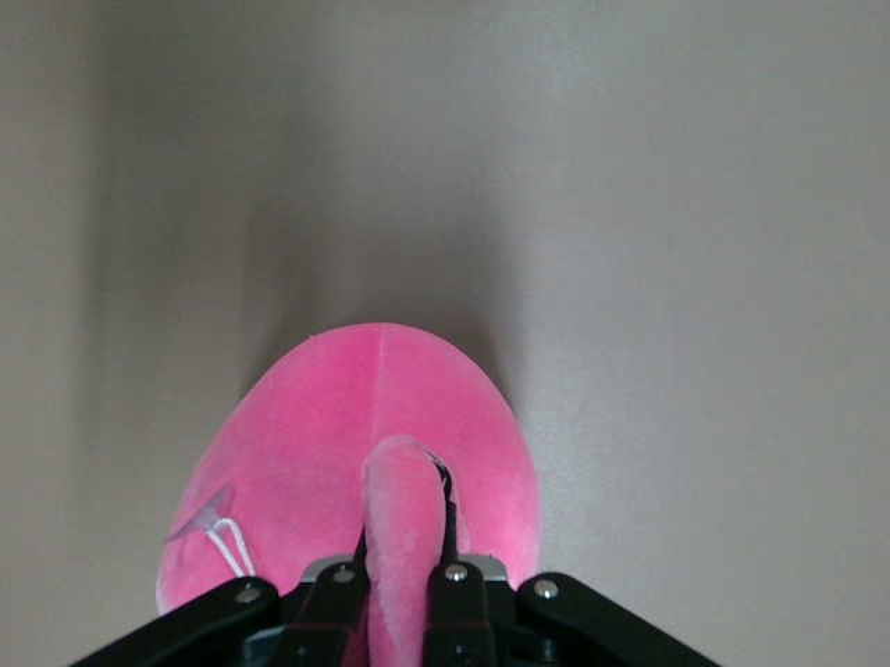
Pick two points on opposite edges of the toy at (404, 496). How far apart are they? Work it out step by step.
True size ≈ 12.9 cm
Edge pixels: (207, 450), (539, 529)
Apparent size = sqrt((539 - 207)^2 + (529 - 450)^2) = 341 px
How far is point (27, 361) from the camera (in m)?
0.31
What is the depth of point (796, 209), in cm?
29.1
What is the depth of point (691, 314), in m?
0.29
